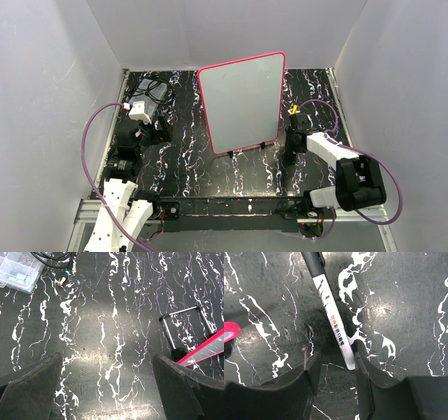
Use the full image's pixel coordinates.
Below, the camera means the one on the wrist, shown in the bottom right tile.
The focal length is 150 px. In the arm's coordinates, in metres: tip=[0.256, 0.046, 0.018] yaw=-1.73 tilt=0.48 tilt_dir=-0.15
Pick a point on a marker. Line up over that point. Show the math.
Marker: at (331, 308)
Where the gripper would land: (337, 351)
Offset right in the image ≈ -0.004 m
Offset up in the image ≈ 0.048 m
Image right, in the arm's axes = (cos(yaw), sin(yaw)) = (cos(-1.73), sin(-1.73)) = (-0.159, -0.987)
Image up, in the arm's axes = (-sin(yaw), cos(yaw)) = (0.987, -0.159)
Move = offset right * image right + offset up * image up = -0.004 * (-0.159, -0.987) + 0.048 * (0.987, -0.159) = (0.048, -0.004) m
Goal = tip + move = (0.256, 0.046) + (0.048, -0.004) = (0.304, 0.042) m
Length of the move = sqrt(0.048^2 + (-0.004)^2) = 0.048 m
Lined up already (within 0.02 m)? 0.048 >= 0.02, so no
